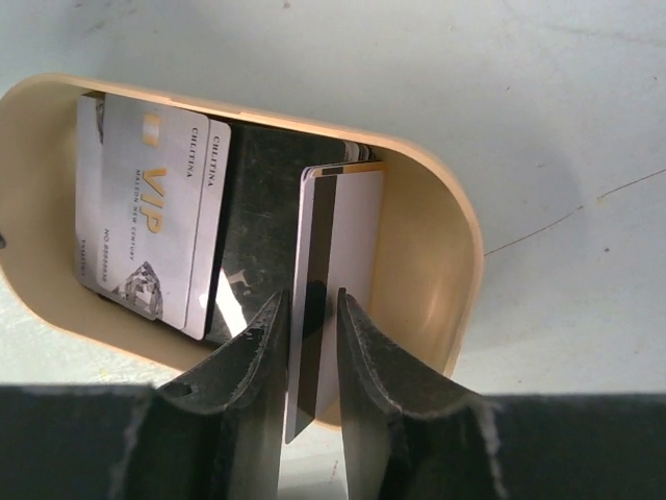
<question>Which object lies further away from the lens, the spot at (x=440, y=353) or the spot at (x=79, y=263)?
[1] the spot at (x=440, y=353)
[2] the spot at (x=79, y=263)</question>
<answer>[2] the spot at (x=79, y=263)</answer>
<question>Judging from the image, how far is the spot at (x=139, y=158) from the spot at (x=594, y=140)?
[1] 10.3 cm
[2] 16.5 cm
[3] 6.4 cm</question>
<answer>[2] 16.5 cm</answer>
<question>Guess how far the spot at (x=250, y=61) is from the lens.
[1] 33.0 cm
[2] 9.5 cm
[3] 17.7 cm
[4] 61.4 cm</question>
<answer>[3] 17.7 cm</answer>
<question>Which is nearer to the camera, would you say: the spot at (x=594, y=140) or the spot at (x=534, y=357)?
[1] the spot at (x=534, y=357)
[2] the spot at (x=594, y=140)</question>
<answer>[2] the spot at (x=594, y=140)</answer>
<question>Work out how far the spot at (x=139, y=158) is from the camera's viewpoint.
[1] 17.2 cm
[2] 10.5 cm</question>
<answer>[1] 17.2 cm</answer>
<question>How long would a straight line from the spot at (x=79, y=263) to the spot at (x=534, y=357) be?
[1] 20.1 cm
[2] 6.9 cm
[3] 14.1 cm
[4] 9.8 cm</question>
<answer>[1] 20.1 cm</answer>
